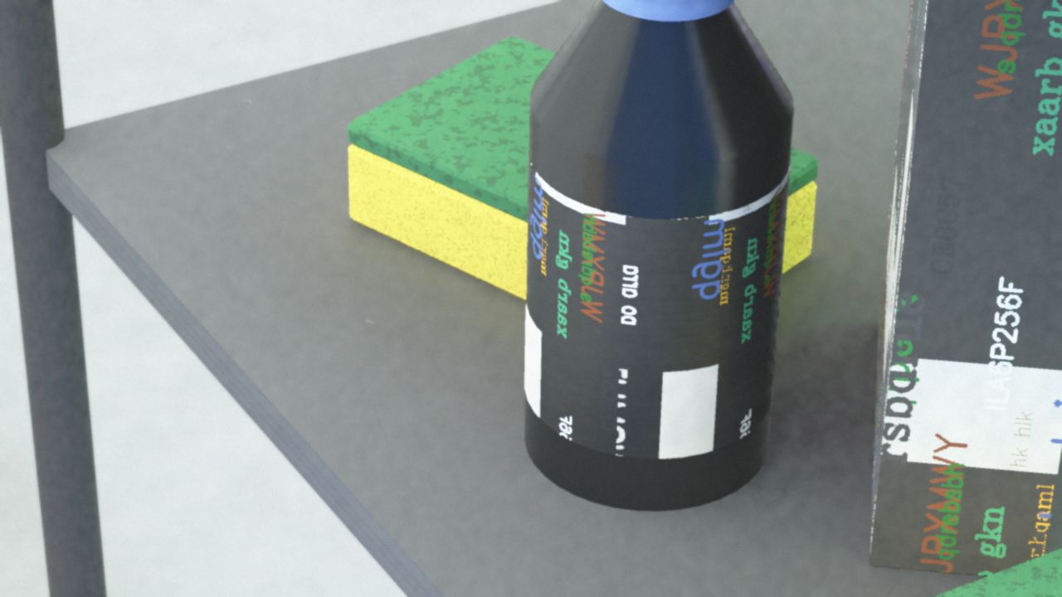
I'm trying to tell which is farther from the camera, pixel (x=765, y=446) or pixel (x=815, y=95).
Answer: Pixel (x=815, y=95)
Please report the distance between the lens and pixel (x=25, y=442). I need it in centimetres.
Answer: 225.4 centimeters
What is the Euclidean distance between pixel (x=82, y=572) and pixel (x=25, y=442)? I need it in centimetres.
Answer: 144.8 centimeters
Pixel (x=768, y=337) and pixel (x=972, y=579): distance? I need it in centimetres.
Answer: 7.0 centimeters
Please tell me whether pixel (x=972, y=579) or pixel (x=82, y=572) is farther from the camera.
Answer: Pixel (x=82, y=572)
